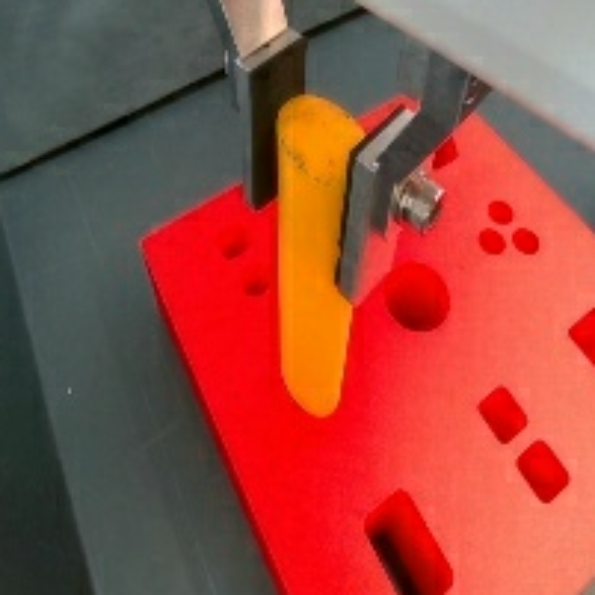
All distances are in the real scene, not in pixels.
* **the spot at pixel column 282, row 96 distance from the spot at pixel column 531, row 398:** 17 cm.
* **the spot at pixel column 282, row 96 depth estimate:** 14 cm.
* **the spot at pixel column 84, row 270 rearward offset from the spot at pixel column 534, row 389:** 9 cm.
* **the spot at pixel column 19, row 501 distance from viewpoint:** 21 cm.
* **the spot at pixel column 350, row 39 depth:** 45 cm.
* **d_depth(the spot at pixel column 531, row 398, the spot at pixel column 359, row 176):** 11 cm.
